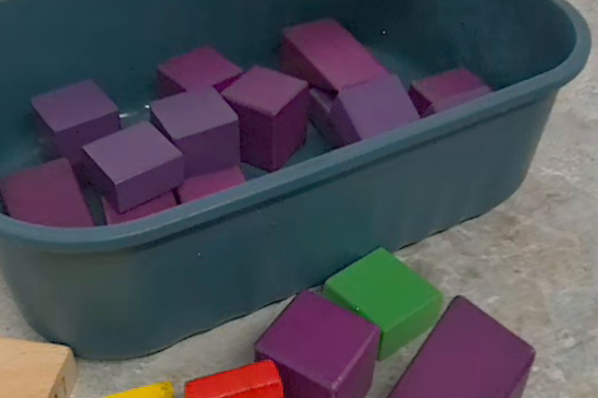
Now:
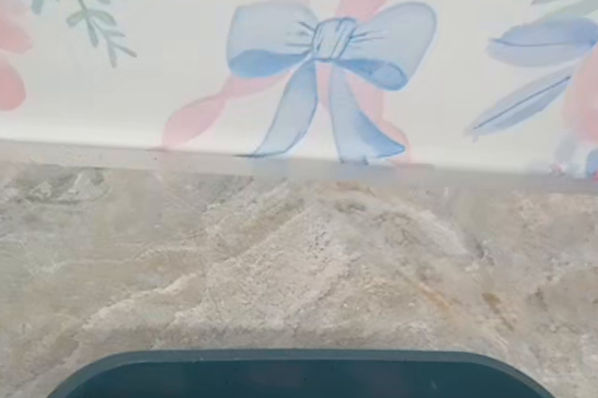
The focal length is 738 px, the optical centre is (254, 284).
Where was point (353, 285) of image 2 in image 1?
out of view
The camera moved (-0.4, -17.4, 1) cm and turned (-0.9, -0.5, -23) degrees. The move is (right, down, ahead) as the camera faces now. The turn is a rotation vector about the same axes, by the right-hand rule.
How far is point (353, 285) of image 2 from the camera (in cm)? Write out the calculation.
Match in image 1: out of view, so can't triangulate
Estimated depth ≈ 44.6 cm
